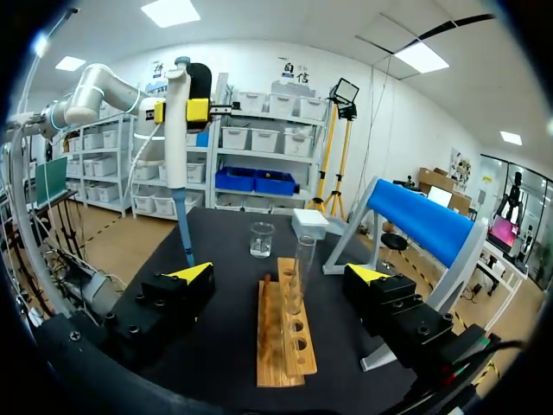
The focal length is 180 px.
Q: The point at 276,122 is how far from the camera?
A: Roughly 6.9 feet.
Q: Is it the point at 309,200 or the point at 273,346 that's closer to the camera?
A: Pretty sure it's the point at 273,346.
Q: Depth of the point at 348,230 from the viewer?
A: I'd estimate 1.4 feet.
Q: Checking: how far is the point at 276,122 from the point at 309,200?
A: My estimate is 3.4 feet.
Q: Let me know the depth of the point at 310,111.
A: Roughly 5.7 feet.
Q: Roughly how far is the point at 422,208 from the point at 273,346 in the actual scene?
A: Best guess: 1.1 feet.
